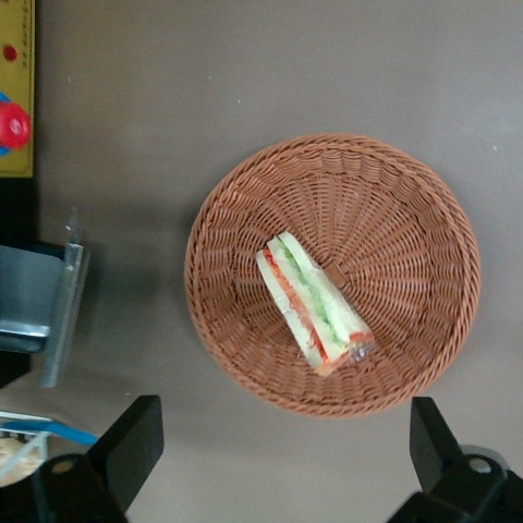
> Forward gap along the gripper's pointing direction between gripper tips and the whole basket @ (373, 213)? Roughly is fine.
29 centimeters
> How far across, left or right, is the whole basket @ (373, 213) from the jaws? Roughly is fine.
right: 7 centimeters
